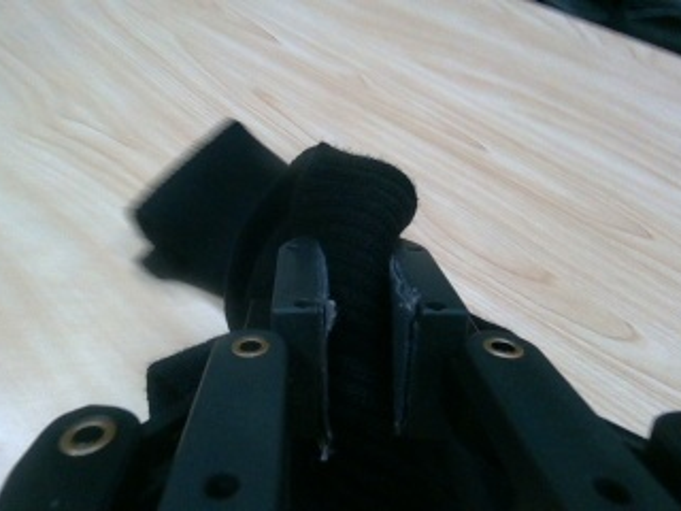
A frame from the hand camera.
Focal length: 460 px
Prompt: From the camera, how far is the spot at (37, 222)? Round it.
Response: 9 inches

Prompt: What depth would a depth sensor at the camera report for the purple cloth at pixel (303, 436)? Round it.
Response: I'd need a view that shows the purple cloth, and this one doesn't.

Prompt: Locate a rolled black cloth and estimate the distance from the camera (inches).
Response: (354, 213), 4 inches

